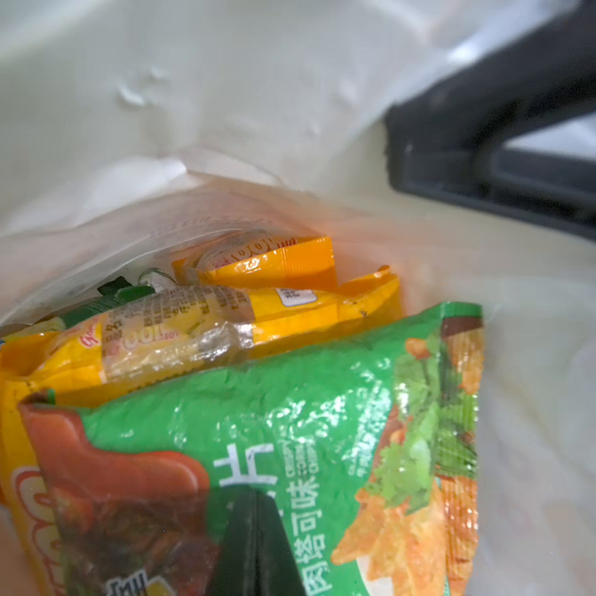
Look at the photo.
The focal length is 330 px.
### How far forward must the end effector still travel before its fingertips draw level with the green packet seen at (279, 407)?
0.016 metres along the approach axis.

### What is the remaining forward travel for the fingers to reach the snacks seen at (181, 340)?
Approximately 0.034 metres.

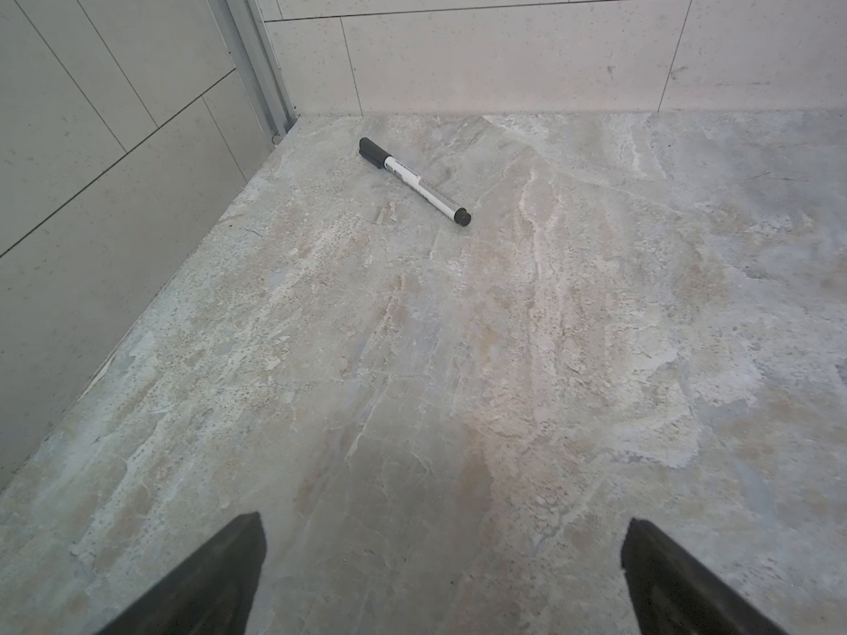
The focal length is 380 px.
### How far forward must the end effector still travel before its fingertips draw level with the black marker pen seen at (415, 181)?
0.249 metres along the approach axis.

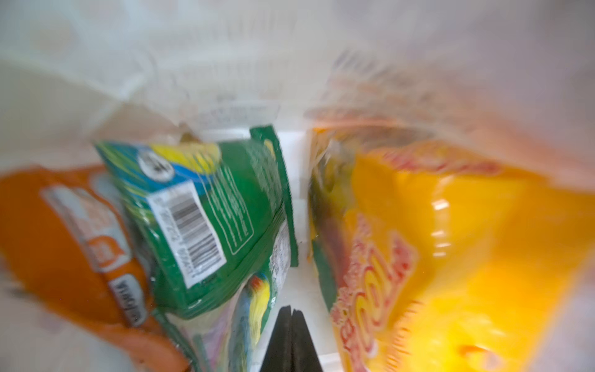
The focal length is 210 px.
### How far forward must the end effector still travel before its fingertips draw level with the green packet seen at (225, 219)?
0.017 metres along the approach axis.

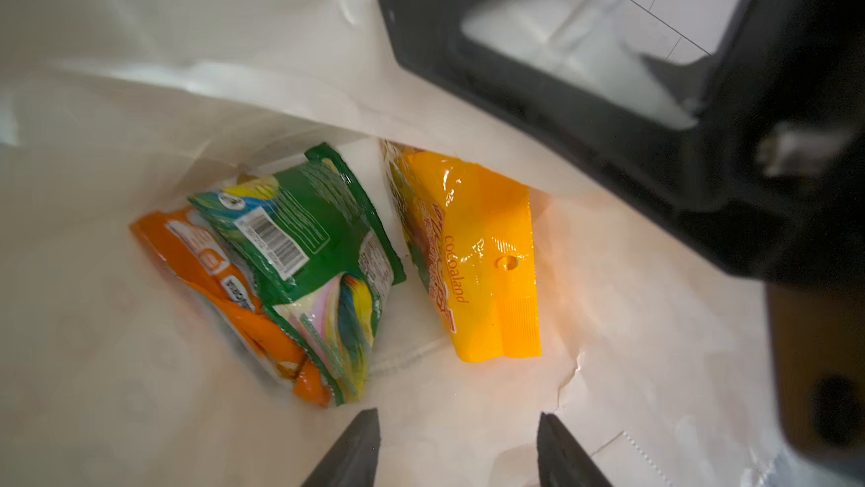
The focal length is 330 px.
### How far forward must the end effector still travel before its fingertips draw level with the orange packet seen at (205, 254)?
0.080 metres along the approach axis.

